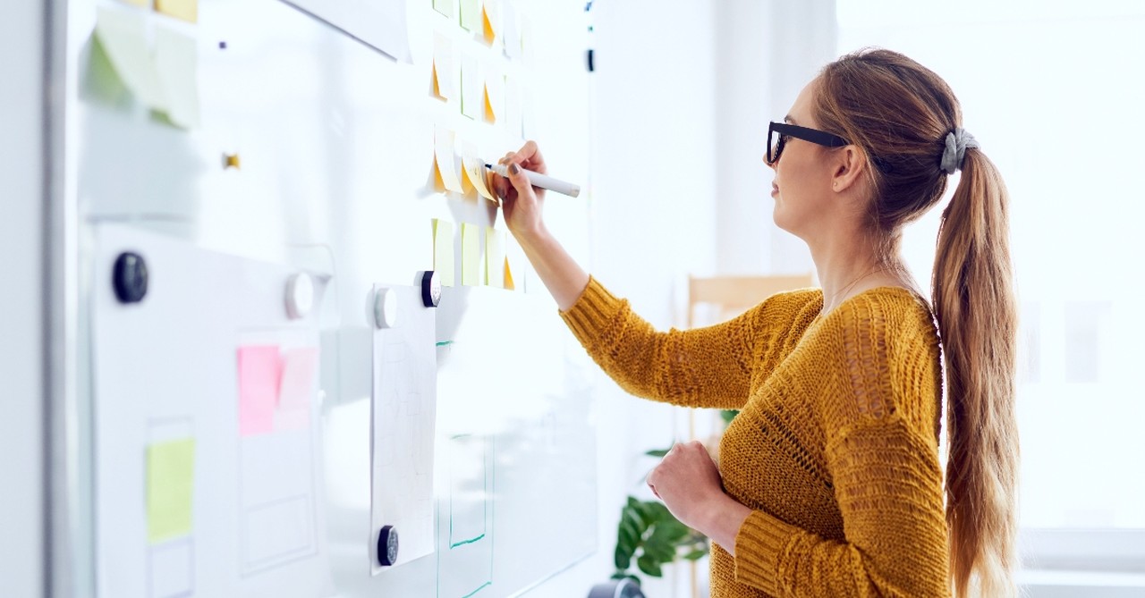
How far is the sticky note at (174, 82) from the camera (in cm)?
73.1
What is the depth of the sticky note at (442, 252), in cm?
116.8
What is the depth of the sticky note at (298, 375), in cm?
87.4
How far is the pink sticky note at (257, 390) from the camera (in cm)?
81.5
